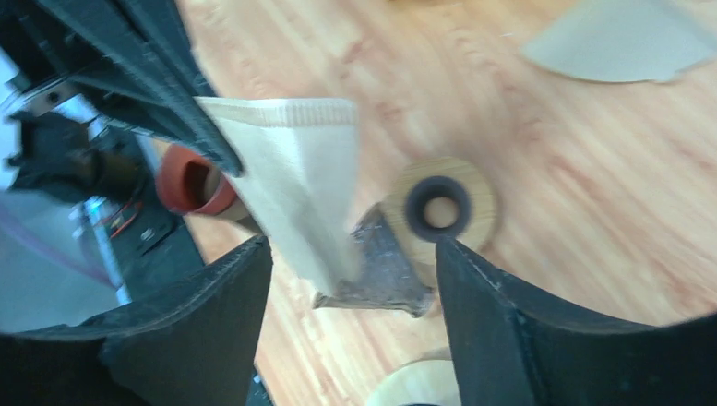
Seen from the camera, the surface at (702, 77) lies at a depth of 0.324 metres.
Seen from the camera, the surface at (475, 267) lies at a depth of 0.108 metres.
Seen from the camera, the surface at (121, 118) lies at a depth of 0.179 metres.
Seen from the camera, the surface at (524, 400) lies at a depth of 0.074 metres.
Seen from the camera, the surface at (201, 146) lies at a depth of 0.167 metres.
